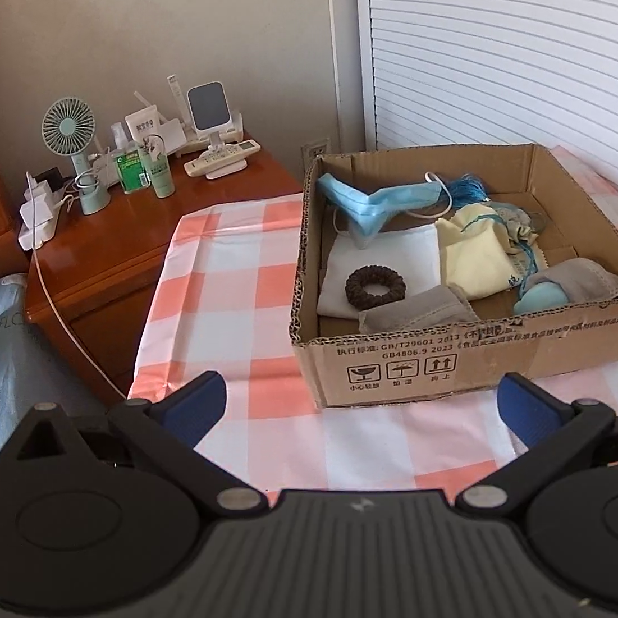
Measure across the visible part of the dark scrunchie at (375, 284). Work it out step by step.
True size ≈ 4.7 cm
Opposite edges: (345, 294), (402, 277)
Size in pixels = √((402 - 345)² + (294 - 277)²) = 59 px
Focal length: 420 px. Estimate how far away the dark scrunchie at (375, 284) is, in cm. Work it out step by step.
Depth = focal length × true size / size in pixels = 420 × 4.7 / 59 = 33.5 cm
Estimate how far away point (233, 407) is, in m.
0.294
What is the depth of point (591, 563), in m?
0.041
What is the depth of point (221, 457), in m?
0.264
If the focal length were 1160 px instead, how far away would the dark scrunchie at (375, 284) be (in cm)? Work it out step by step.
Depth = focal length × true size / size in pixels = 1160 × 4.7 / 59 = 92.4 cm
